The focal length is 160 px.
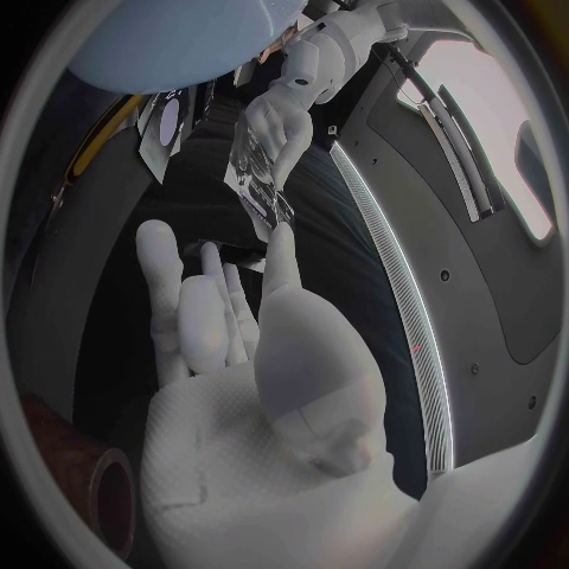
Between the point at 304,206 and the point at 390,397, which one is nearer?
the point at 390,397

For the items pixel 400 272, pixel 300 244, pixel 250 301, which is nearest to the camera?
pixel 250 301

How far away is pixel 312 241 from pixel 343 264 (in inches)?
10.46

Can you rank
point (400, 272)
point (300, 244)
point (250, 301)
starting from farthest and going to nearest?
point (400, 272) → point (300, 244) → point (250, 301)

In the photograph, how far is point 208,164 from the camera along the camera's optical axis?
0.794m

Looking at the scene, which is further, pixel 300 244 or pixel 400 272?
pixel 400 272

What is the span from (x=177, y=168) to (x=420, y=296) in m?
1.861

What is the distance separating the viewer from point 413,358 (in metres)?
0.963

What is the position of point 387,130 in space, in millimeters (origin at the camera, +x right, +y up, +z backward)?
(1248, 1434, -1289)

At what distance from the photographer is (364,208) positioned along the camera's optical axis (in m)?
1.592

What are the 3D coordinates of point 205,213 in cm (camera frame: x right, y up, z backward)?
(-34.0, 25.7, -65.9)

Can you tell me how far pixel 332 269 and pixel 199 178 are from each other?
34.47 inches

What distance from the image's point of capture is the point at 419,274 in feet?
3.506

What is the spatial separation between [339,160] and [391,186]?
3.111 feet

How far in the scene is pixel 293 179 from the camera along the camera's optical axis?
3.830ft

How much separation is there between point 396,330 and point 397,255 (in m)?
0.565

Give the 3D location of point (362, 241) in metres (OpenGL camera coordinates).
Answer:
(0.764, 0.320, -1.357)

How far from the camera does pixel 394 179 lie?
50.55 inches

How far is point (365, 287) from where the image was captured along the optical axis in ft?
3.536

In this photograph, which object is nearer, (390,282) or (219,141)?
(219,141)

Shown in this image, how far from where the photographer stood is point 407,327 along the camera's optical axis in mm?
1095

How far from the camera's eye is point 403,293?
116.5cm

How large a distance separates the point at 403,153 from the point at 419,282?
1.078m
